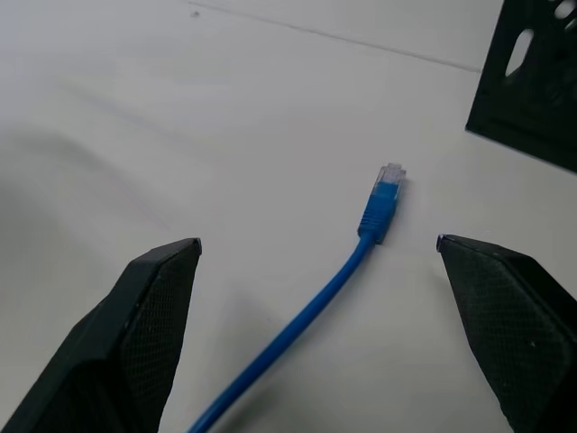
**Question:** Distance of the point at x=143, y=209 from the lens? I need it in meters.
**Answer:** The point at x=143, y=209 sits about 0.172 m away.

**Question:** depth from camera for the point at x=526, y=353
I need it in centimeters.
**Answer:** Around 6.5 cm.

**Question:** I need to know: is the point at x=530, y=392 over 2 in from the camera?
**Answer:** yes

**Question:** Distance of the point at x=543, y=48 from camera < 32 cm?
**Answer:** yes

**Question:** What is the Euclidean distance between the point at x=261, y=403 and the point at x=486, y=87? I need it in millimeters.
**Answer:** My estimate is 168 mm.

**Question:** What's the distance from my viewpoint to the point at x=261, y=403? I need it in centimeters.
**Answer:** 10.3 cm, roughly.

